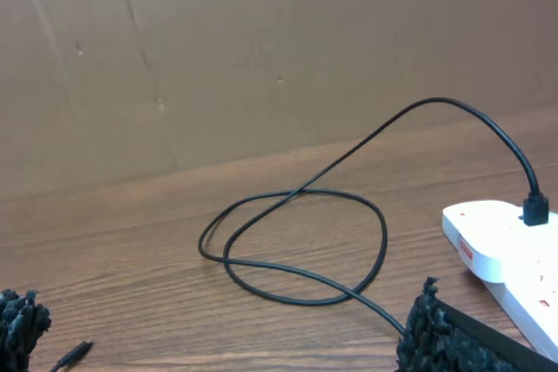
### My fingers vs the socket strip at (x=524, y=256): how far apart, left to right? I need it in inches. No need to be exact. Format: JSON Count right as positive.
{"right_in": 8}

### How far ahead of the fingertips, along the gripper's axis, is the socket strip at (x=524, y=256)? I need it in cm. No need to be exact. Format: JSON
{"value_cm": 14}

